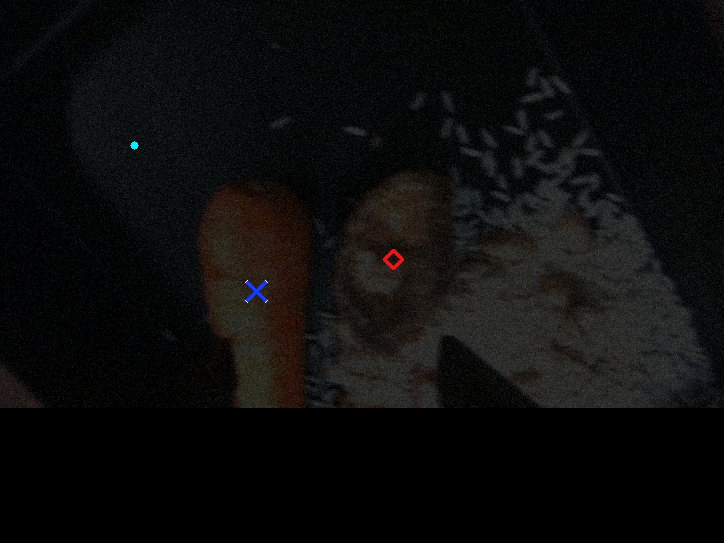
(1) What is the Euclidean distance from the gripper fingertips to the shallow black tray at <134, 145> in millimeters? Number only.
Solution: 97
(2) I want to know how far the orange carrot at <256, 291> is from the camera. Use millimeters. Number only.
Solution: 107
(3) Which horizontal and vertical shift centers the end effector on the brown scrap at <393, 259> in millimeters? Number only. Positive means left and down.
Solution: -16, -13
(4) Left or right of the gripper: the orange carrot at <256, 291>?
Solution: left
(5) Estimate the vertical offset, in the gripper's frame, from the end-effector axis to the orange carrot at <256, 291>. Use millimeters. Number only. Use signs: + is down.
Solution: -7
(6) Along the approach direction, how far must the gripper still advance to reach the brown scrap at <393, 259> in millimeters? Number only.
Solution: 24
